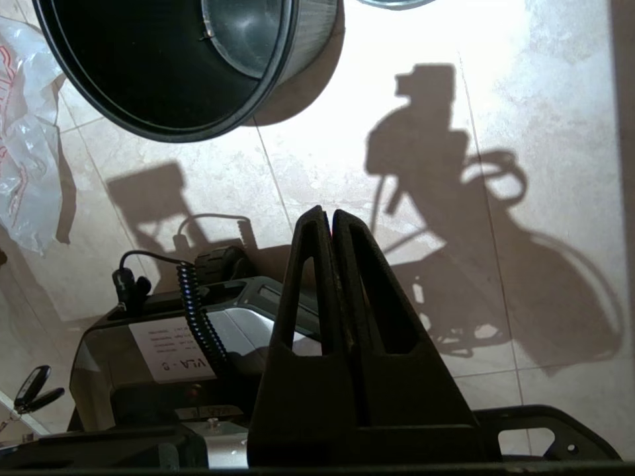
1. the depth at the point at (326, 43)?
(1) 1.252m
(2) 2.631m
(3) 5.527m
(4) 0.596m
4
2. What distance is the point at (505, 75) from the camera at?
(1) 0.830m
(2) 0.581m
2
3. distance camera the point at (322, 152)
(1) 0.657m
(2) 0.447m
1
